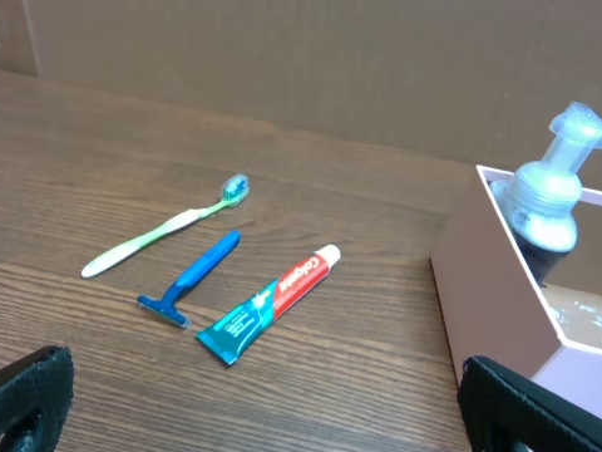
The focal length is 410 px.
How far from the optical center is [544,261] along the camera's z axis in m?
0.293

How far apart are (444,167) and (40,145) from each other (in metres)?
0.523

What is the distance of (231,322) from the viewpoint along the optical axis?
285mm

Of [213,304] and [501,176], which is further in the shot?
[501,176]

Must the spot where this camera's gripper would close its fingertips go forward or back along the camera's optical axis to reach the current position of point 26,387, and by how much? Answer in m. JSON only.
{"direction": "back", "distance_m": 0.021}

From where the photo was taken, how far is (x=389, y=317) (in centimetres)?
33.6

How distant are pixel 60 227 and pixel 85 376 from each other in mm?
157

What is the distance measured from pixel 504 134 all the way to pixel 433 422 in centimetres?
45.8

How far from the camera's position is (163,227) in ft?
1.168

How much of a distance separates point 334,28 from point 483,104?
22.7 centimetres

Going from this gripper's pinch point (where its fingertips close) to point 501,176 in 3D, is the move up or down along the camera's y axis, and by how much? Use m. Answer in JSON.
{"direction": "up", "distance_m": 0.075}

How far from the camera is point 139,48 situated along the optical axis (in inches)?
22.09

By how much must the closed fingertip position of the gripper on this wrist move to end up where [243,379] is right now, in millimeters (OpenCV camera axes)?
(-28, 66, 168)

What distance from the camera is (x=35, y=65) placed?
0.587 metres

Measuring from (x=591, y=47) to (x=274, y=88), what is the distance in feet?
1.290

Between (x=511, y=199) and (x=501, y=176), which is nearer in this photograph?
(x=511, y=199)

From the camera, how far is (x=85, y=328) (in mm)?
267

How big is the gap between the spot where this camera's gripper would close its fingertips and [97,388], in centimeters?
19.2

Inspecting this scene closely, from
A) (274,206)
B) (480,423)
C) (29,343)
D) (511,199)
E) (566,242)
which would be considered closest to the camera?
(480,423)

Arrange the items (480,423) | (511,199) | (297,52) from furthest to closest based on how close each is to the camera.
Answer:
(297,52) > (511,199) > (480,423)

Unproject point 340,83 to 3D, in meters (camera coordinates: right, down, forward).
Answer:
(0.053, -0.196, 0.568)

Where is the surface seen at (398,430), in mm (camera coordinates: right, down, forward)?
(60, 127, 258)

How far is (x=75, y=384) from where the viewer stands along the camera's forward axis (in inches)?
9.23

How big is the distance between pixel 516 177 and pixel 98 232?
0.338 meters

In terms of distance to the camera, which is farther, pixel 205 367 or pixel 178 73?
pixel 178 73

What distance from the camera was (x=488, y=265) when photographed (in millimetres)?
293

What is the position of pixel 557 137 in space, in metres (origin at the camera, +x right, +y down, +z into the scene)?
(0.167, -0.058, 0.280)
